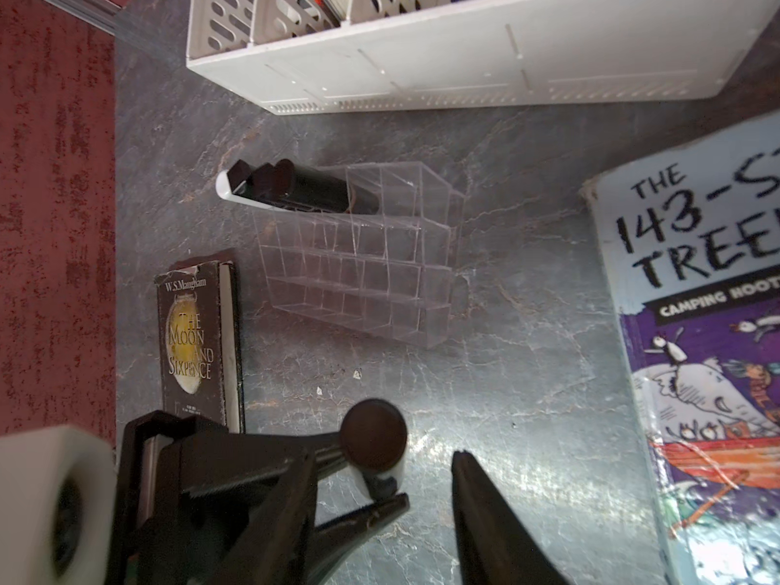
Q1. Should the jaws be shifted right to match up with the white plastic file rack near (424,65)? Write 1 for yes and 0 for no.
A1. 1

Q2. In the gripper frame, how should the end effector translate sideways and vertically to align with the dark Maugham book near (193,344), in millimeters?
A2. The gripper should go 219 mm to the left and 140 mm down.

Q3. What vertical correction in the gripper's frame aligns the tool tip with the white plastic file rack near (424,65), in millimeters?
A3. You'd move 109 mm up.

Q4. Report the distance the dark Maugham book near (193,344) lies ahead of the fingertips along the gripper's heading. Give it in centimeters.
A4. 25.0 cm ahead.

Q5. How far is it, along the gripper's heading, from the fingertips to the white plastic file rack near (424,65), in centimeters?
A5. Something like 15.1 cm.

